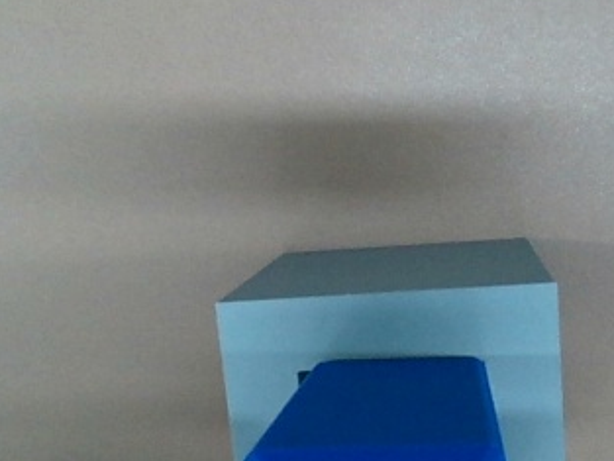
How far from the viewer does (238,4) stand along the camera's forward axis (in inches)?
10.77

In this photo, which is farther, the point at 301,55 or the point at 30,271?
the point at 30,271

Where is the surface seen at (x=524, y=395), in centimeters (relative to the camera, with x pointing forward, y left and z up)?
(19.5, -5.8, -4.4)

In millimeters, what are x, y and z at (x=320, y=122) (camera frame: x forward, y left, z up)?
(273, -6, 38)

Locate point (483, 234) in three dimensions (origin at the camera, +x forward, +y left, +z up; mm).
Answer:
(268, -64, -1)

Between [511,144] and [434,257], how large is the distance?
53 mm

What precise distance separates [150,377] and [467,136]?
14.9cm

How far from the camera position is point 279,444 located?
14.5cm

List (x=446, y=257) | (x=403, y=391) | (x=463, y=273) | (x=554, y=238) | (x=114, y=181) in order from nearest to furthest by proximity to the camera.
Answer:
(x=403, y=391), (x=463, y=273), (x=446, y=257), (x=554, y=238), (x=114, y=181)

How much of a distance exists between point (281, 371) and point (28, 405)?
0.143 m

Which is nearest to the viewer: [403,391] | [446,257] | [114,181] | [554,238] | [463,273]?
[403,391]

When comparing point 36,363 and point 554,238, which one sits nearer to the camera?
point 554,238

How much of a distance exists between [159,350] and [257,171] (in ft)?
0.253

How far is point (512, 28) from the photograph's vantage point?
25.7cm

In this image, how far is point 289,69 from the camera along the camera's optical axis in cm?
27.3

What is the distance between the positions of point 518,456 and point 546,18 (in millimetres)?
149

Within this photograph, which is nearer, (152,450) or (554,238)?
(554,238)

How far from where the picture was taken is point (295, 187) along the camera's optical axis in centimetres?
27.8

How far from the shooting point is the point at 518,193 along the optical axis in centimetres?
26.4

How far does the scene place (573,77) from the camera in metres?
0.255

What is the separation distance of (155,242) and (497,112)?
132 mm

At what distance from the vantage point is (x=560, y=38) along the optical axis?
10.03 inches

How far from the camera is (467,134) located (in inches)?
10.41
